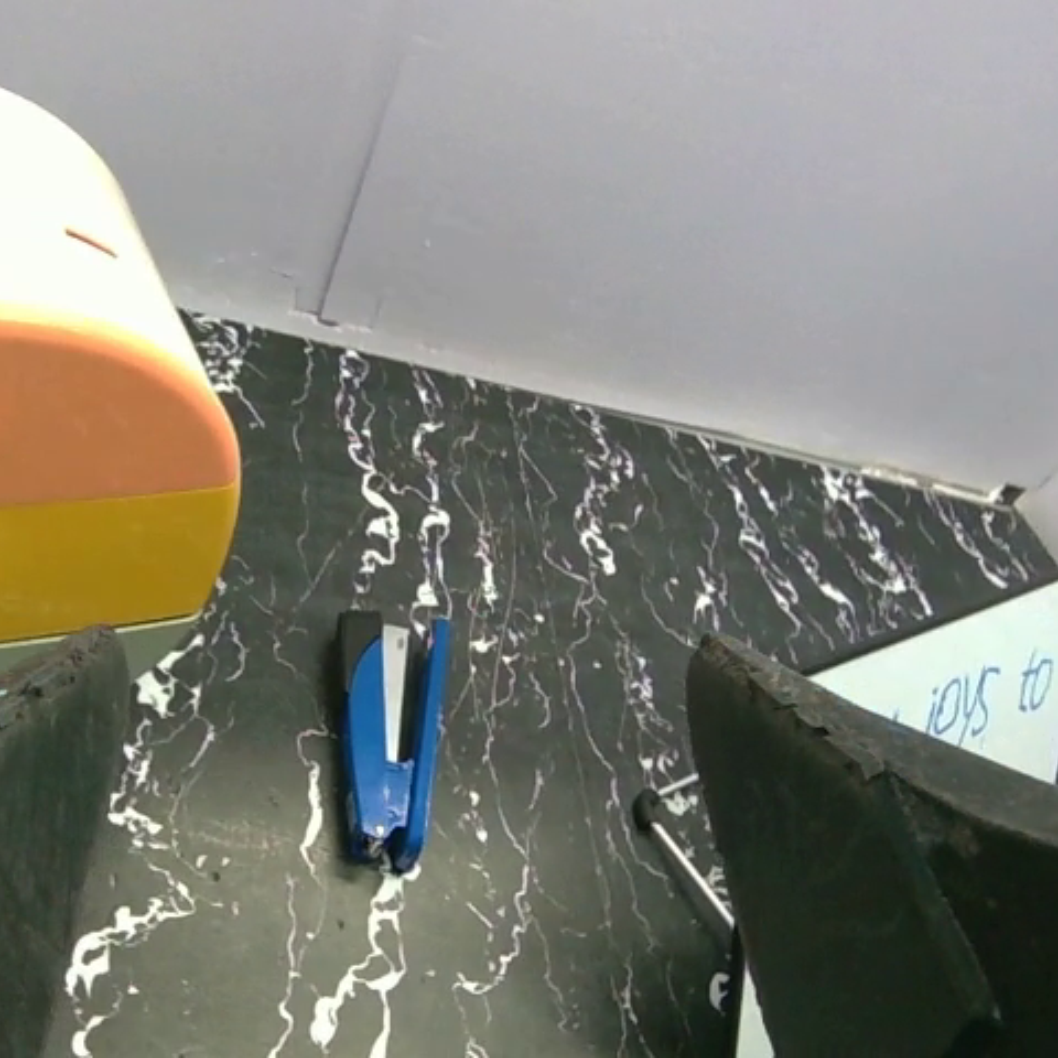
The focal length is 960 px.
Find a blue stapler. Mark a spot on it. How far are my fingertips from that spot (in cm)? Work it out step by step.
Where the fingertips would meet: pixel (404, 651), depth ≈ 14.9 cm
Blue stapler: pixel (393, 666), depth ≈ 53.7 cm
Ahead = object depth - fingertip depth = 53.7 - 14.9 = 38.8 cm
Right of the fingertips ≈ -1.2 cm
Down from the fingertips ≈ 5.5 cm
Distance = √(ahead² + right² + down²) = √(38.8² + (-1.2)² + 5.5²) = 39.2 cm
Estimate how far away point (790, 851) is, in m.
0.11
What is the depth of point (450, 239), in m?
0.75
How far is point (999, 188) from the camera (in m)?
0.76
